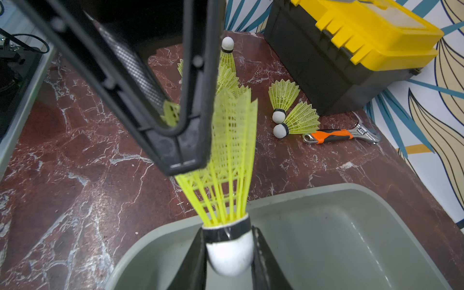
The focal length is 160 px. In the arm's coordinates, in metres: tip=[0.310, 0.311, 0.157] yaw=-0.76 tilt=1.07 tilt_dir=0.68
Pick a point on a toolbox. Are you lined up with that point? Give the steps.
Toolbox: pixel (351, 50)
Where the gripper would land, going straight down: (229, 236)
Offset right in the picture: about 0.210 m
Offset up in the picture: about 0.266 m
Picture right, in the arm's axes = (cos(yaw), sin(yaw)) = (cos(-0.76), sin(-0.76)) = (0.725, -0.689)
Picture up, in the arm's axes = (-sin(yaw), cos(yaw)) = (0.689, 0.725)
Move = offset right * picture right + offset up * picture up = 0.210 * (0.725, -0.689) + 0.266 * (0.689, 0.725) = (0.336, 0.048) m
New position = tip + move = (0.310, 0.311) + (0.336, 0.048) = (0.646, 0.359) m
Length of the move = sqrt(0.336^2 + 0.048^2) = 0.339 m
Lined up (within 0.02 m)? 0.339 >= 0.02, so no
